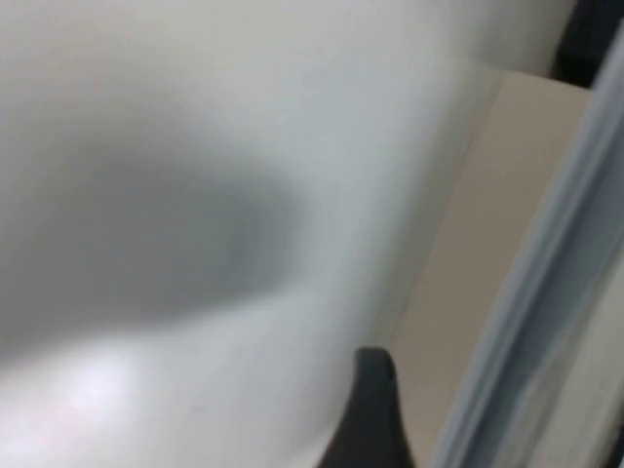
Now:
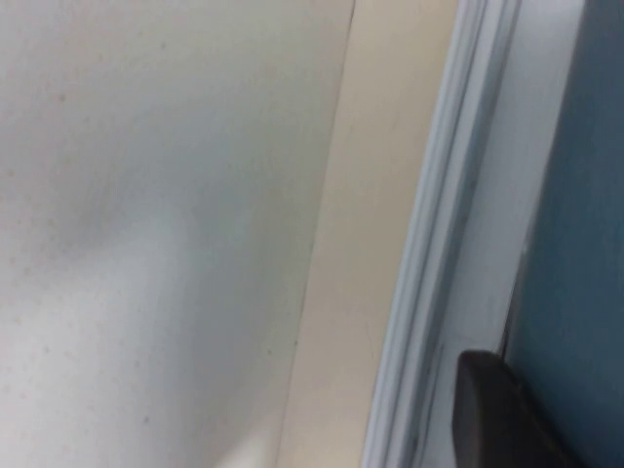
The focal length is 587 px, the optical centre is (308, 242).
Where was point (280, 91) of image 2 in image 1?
[439, 138]
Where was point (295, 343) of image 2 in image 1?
[396, 333]
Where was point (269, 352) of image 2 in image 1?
[382, 332]
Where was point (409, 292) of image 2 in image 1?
[506, 301]
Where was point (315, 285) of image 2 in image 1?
[420, 290]
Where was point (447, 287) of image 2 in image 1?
[537, 301]
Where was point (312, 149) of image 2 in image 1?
[443, 184]
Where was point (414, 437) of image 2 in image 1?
[491, 413]
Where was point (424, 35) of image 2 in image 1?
[543, 115]
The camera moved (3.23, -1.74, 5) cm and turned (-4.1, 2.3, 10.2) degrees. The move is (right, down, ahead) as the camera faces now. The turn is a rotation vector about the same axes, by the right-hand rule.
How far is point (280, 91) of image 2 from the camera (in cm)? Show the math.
Match in image 1: (439, 138)
Lens distortion: small
With the camera's turn undone = (439, 138) rotated by (4.1, -2.3, -10.2) degrees = (392, 75)
Disparity in x = 392 - 280 = 112 px
Pixels from centre = 392 - 308 = 84 px
Depth = (focal length * move right - pixels from centre * move ahead) / disparity = (587 * 3.23 - 84 * 5) / 112 = (1896.01 - 420) / 112 = 1476.01 / 112 = 13.2 cm
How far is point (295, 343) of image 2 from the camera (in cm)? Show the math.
Match in image 1: (396, 333)
Lens distortion: small
With the camera's turn undone = (396, 333) rotated by (4.1, -2.3, -10.2) degrees = (382, 276)
Disparity in x = 382 - 295 = 87 px
Pixels from centre = 382 - 308 = 74 px
Depth = (focal length * move right - pixels from centre * move ahead) / disparity = (587 * 3.23 - 74 * 5) / 87 = (1896.01 - 370) / 87 = 1526.01 / 87 = 17.5 cm
